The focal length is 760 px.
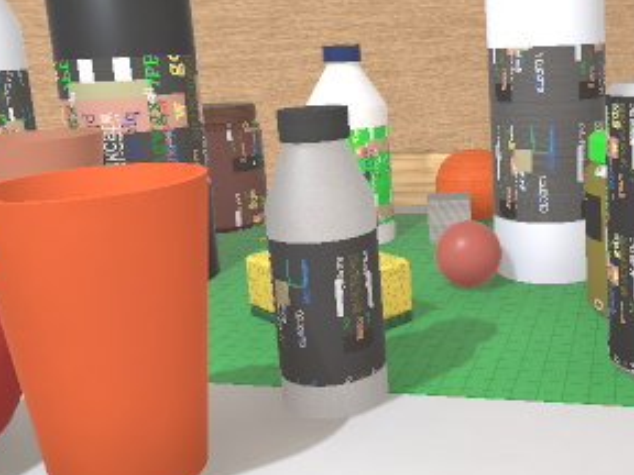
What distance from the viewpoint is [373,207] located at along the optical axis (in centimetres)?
32.7

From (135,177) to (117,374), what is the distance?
8.7cm

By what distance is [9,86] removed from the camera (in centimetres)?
64.5

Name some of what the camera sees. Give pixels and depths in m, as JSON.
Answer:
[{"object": "bottle", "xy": [324, 269], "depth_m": 0.317}]

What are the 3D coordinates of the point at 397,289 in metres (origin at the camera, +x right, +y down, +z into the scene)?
(0.045, 0.029, 0.423)

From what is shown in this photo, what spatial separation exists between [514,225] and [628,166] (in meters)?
0.170

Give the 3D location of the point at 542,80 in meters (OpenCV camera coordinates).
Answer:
(0.135, -0.095, 0.439)

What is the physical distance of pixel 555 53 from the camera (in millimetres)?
433

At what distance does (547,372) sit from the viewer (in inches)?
13.72

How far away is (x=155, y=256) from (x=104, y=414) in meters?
0.056

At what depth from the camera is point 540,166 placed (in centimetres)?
45.3

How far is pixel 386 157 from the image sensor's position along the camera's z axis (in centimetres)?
60.1

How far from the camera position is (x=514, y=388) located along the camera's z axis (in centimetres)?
33.8

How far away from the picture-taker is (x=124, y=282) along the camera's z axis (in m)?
0.264
